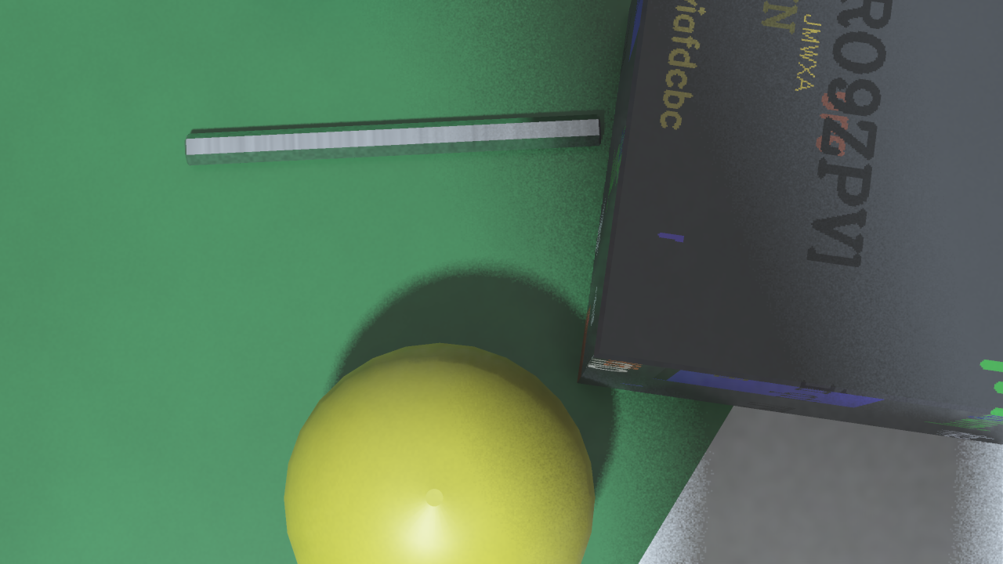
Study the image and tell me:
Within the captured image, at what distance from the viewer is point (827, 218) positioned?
29.5 cm

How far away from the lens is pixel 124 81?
36.5 centimetres

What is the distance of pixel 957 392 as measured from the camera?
0.956ft

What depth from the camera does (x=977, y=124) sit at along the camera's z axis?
0.297 m

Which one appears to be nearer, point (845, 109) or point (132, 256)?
point (845, 109)

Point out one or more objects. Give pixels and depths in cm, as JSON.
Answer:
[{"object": "ball", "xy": [439, 466], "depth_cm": 30.0}]

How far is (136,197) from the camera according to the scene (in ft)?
1.189

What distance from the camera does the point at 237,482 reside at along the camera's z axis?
0.355 metres

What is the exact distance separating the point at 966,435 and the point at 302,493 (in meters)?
0.129

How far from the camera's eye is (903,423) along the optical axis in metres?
0.338

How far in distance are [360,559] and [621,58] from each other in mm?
123

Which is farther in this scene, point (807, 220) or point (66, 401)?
point (66, 401)

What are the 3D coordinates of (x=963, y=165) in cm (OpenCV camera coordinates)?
(7.7, -1.9, 29.6)

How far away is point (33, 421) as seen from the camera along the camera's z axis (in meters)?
0.357

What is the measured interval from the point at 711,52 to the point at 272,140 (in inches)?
4.00

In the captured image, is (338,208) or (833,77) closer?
(833,77)

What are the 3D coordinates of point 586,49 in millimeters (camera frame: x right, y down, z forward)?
(18, -48, 366)

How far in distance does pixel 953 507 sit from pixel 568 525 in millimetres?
91
